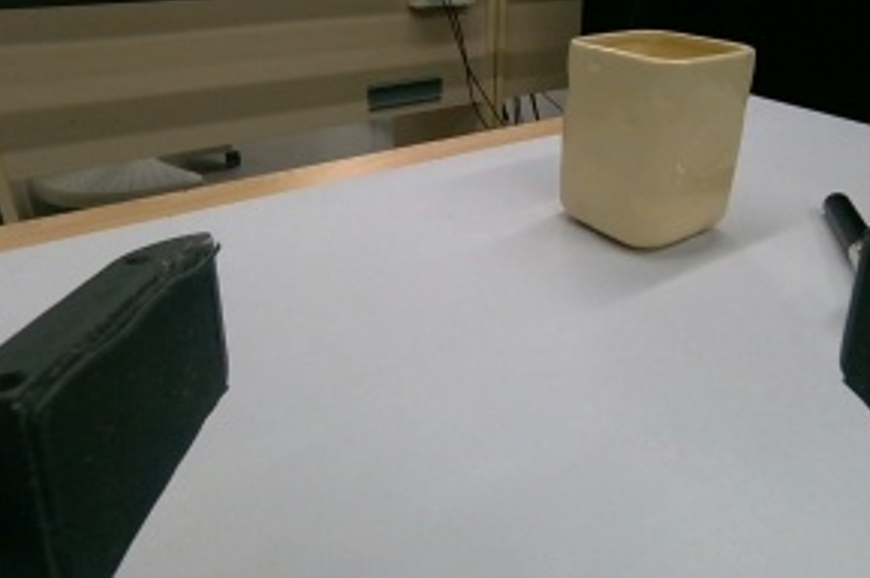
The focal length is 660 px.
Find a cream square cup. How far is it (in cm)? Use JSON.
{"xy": [660, 82], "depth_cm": 32.9}
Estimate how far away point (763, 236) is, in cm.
39.6
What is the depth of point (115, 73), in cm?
128.4
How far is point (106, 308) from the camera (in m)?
0.070
